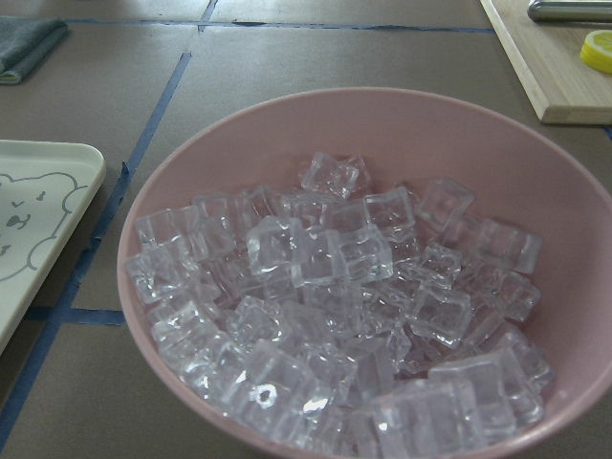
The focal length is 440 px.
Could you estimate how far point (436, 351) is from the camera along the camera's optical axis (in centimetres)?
21.1

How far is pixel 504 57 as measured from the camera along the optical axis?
0.466 meters

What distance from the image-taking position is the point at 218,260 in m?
0.208

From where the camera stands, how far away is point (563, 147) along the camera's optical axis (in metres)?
0.365

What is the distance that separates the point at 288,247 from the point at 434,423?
4.02 inches

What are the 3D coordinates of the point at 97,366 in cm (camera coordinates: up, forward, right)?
(-7.4, 24.4, -11.5)

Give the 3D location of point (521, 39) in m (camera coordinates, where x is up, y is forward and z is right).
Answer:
(0.199, 0.458, 0.222)

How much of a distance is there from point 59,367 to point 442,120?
249 mm

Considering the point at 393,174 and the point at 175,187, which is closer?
the point at 175,187

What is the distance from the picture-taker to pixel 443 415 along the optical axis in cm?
14.9

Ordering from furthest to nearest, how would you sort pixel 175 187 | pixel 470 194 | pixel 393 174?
pixel 393 174
pixel 470 194
pixel 175 187

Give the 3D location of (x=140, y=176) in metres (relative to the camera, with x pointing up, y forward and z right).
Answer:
(0.043, 0.347, -0.130)

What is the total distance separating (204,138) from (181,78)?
0.254 m

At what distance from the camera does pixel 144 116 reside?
40.2 cm

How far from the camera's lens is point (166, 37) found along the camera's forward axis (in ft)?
1.654

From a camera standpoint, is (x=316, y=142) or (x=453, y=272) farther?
(x=316, y=142)

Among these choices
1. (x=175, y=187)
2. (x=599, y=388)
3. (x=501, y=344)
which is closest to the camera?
(x=599, y=388)

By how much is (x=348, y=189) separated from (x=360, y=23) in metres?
0.347

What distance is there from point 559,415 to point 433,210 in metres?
0.133

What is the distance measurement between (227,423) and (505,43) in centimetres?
48.5

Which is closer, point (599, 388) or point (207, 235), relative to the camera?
point (599, 388)

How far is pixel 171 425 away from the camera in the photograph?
223 mm

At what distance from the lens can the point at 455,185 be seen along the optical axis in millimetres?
251
